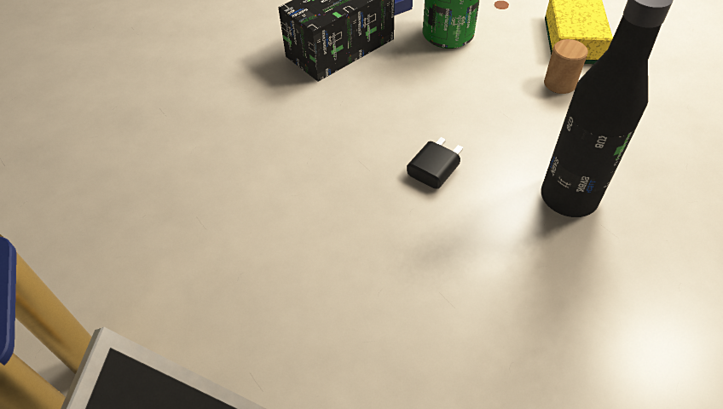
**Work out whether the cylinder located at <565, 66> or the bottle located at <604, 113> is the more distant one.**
The cylinder is further.

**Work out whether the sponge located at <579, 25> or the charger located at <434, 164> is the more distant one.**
The sponge is further.

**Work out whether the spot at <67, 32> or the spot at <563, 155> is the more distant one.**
The spot at <67, 32> is further.

